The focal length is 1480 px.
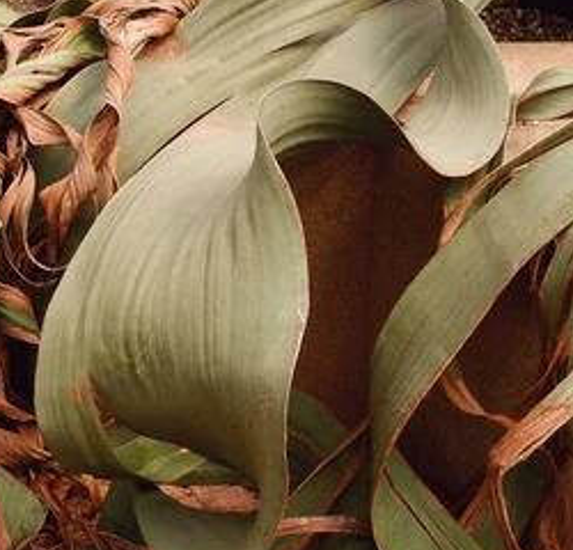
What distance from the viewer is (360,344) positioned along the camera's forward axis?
1.42 metres

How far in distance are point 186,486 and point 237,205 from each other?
0.88 ft

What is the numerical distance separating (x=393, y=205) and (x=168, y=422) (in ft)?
1.33

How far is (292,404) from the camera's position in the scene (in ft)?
4.02

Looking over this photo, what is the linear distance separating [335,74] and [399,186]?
151 mm

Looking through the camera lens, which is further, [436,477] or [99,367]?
[436,477]

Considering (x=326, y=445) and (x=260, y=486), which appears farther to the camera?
(x=326, y=445)

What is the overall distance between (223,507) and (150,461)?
13 centimetres

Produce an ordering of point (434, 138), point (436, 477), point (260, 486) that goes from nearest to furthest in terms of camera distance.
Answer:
1. point (260, 486)
2. point (434, 138)
3. point (436, 477)

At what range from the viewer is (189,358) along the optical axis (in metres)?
0.97

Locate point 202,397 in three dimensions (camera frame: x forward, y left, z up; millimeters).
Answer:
(961, 54, -79)

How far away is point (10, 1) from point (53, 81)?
0.27m

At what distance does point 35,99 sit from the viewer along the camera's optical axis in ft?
4.19

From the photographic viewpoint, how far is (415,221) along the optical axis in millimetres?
1308

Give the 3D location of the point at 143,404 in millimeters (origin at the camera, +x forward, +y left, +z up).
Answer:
(1007, 97, -87)

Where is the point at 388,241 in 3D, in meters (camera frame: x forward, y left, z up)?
(1.35, -0.09, 0.03)

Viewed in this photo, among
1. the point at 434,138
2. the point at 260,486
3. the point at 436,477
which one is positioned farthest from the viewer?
the point at 436,477

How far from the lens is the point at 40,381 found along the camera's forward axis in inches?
40.2

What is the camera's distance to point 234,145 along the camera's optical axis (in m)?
1.13

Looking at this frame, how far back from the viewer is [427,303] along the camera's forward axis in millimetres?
1061

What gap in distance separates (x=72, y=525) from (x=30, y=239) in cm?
24

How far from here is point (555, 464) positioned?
3.91 feet

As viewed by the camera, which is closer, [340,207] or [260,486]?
[260,486]
